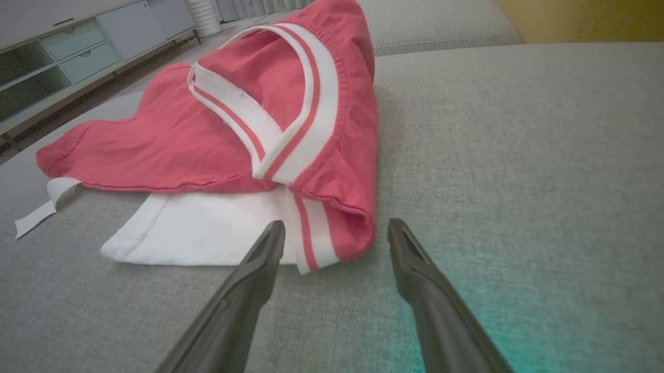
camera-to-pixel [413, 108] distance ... 18cm
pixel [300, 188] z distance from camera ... 11cm
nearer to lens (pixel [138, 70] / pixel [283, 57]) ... pixel [283, 57]
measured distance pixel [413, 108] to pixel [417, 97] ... 2cm
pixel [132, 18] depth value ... 193cm
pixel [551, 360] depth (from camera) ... 8cm
